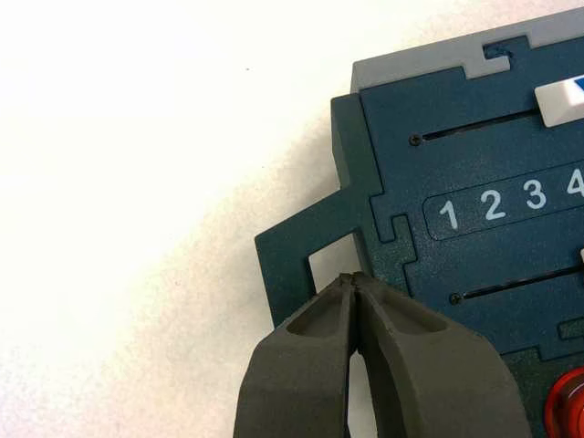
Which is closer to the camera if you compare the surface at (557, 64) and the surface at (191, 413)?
the surface at (557, 64)

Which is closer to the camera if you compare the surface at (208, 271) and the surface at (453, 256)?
the surface at (453, 256)

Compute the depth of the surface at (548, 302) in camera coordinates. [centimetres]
around 12.7 cm

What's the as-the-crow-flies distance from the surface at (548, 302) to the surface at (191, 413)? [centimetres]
around 18.8 cm

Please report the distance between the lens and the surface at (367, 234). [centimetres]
around 13.5 cm

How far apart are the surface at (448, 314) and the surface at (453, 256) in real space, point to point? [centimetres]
around 2.0 cm

